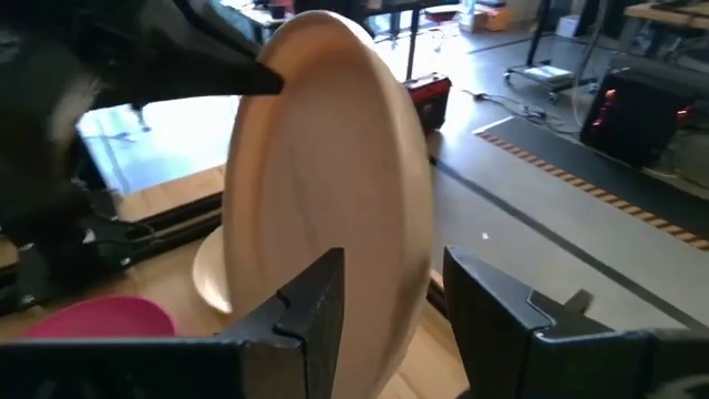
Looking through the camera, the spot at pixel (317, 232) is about 19.1 cm away.
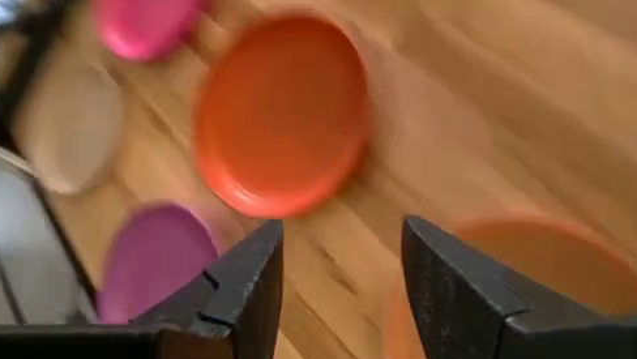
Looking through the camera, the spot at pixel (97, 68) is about 57.0 cm away.
